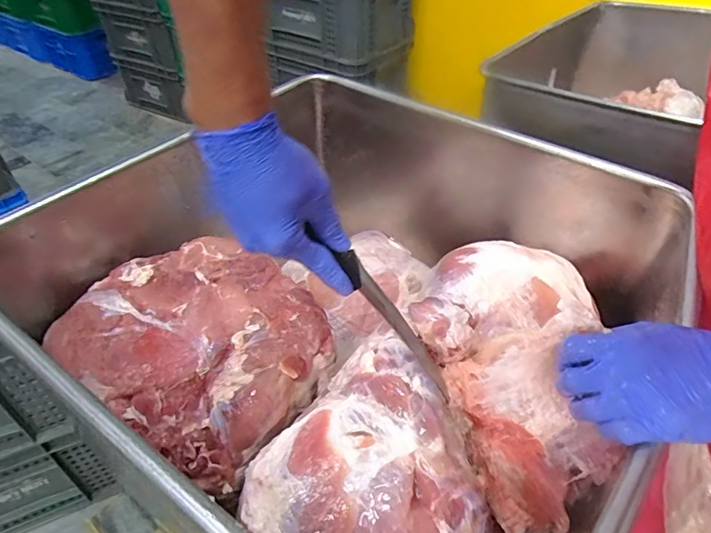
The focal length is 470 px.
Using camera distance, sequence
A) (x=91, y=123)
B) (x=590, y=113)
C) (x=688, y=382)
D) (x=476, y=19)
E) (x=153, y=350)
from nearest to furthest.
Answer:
(x=688, y=382), (x=153, y=350), (x=590, y=113), (x=476, y=19), (x=91, y=123)

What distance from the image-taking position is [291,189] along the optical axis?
1.135ft

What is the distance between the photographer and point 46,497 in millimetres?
910

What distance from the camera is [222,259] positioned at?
0.674 metres

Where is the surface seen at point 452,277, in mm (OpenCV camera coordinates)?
(136, 16, 665)

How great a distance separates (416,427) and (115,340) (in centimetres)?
36.3

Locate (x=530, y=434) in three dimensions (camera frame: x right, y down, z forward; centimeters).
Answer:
(16.8, 16.1, 45.4)

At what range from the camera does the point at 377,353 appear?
508mm

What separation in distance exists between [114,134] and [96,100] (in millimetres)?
431

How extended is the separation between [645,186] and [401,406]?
45.4 centimetres

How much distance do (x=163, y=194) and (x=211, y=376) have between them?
0.304 meters

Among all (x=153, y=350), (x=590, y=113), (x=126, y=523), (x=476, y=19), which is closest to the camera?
(x=153, y=350)

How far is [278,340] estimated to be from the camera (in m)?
0.590

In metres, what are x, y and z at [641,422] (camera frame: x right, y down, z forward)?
(0.216, 0.118, 0.358)

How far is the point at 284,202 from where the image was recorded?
347 mm

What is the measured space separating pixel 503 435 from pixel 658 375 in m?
0.153

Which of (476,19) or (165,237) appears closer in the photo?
(165,237)

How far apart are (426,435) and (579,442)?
0.138 meters

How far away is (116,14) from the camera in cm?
199.7

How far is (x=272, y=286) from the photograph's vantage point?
0.656 metres

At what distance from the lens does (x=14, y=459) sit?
2.652 ft

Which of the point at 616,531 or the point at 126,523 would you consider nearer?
the point at 616,531
